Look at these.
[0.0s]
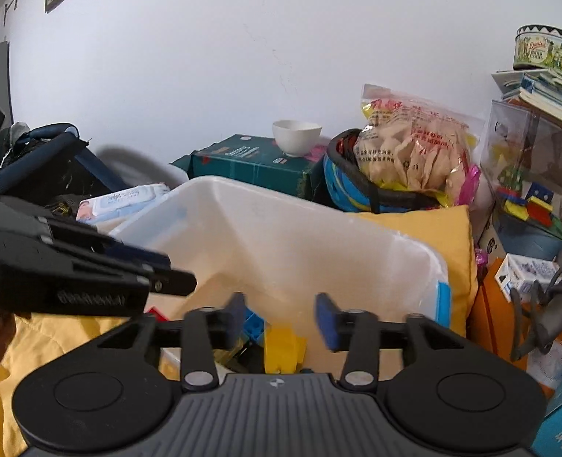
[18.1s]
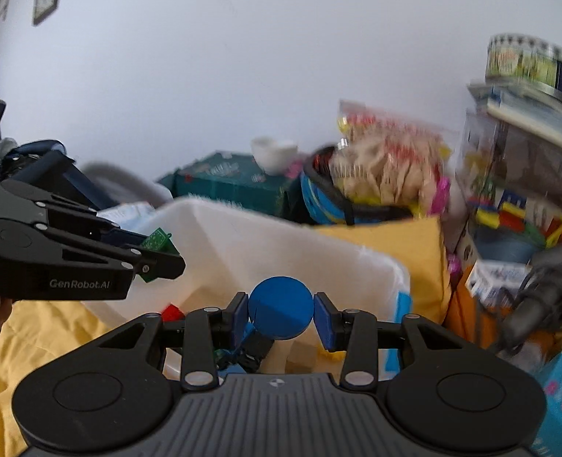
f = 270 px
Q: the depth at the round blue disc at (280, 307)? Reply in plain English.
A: 12.7 centimetres, roughly.
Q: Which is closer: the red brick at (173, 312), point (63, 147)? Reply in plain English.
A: The red brick at (173, 312) sits closer.
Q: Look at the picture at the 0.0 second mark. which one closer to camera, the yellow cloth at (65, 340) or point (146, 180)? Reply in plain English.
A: The yellow cloth at (65, 340) is closer.
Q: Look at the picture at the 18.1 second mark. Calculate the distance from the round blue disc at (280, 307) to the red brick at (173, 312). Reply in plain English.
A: Best guess: 24.3 centimetres.
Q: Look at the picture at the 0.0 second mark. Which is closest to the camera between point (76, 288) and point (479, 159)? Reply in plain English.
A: Point (76, 288) is closest.
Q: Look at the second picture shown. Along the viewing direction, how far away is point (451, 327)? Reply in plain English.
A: Close to 32.6 centimetres.
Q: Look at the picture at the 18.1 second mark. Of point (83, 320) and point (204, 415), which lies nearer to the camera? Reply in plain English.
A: Going with point (204, 415).
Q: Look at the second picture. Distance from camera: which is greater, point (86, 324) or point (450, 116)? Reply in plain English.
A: That would be point (450, 116).
